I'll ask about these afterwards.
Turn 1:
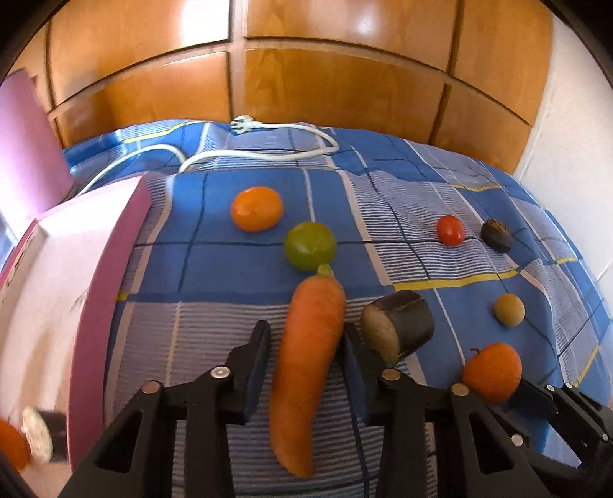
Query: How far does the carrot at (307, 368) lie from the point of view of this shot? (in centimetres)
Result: 9.3 cm
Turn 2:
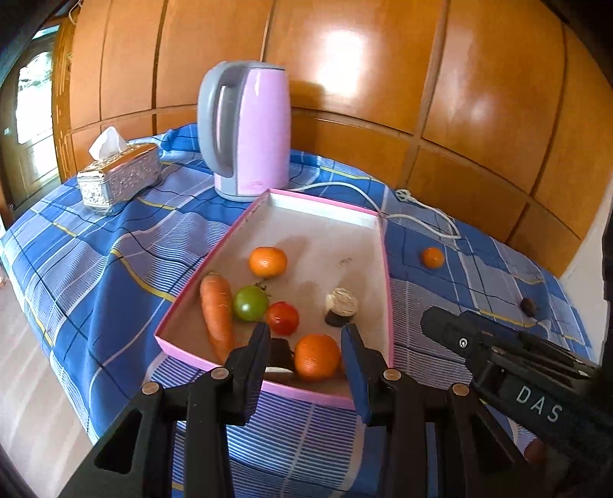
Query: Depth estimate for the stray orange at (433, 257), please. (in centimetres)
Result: 32.5 cm
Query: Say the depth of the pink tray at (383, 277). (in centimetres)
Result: 25.2 cm
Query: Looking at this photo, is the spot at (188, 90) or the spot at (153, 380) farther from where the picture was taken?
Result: the spot at (188, 90)
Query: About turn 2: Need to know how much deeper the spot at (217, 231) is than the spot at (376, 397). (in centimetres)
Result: 25.0 cm
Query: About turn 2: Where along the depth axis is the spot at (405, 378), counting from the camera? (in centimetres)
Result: 7.3 cm
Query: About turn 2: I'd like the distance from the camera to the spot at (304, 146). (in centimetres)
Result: 52.3 cm
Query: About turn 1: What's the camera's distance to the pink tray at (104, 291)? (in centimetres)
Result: 10.2 cm
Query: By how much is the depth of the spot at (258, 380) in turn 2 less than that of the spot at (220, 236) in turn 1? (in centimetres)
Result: 8.4 cm
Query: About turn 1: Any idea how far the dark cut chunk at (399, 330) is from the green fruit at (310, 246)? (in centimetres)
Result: 6.9 cm
